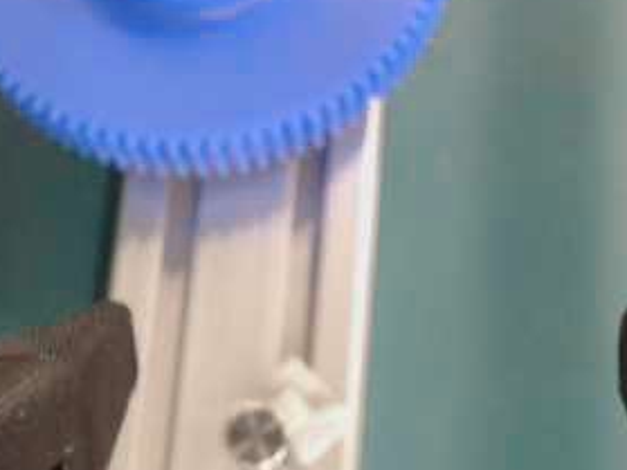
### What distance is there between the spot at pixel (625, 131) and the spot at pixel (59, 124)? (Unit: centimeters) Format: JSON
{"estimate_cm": 14.9}

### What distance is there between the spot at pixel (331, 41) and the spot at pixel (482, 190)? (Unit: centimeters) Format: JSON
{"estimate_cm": 6.6}

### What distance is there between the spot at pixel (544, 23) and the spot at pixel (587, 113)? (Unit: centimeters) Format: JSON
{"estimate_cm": 3.0}

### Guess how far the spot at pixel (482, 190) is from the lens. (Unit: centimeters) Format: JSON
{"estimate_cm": 37.5}

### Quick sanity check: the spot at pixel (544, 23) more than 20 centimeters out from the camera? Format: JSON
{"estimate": true}

